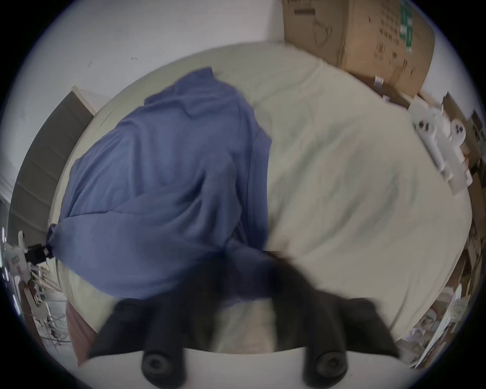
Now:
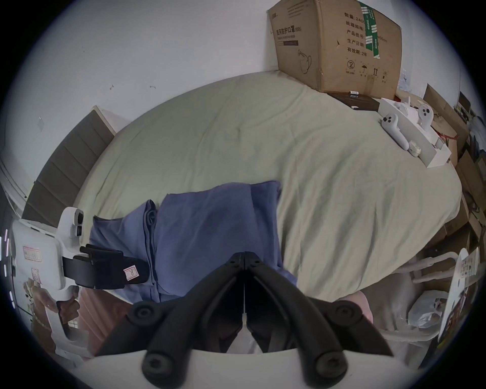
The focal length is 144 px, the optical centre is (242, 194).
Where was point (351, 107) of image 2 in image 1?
[383, 97]
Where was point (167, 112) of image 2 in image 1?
[144, 86]
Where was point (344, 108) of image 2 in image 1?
[373, 97]
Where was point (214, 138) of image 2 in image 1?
[185, 122]
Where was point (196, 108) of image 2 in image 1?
[175, 79]
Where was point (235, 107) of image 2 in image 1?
[224, 75]
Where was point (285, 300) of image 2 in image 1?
on the gripper
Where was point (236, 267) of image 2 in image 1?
on the gripper
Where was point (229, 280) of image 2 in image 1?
on the gripper
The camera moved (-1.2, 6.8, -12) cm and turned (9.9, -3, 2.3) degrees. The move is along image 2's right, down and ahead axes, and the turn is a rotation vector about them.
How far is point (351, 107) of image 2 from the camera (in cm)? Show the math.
Same point in image 1: (383, 97)
Lens distortion: too large to triangulate
Estimated depth ≈ 32.3 cm
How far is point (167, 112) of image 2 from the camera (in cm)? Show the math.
Same point in image 1: (144, 86)
Lens distortion: too large to triangulate
Estimated depth ≈ 60.6 cm
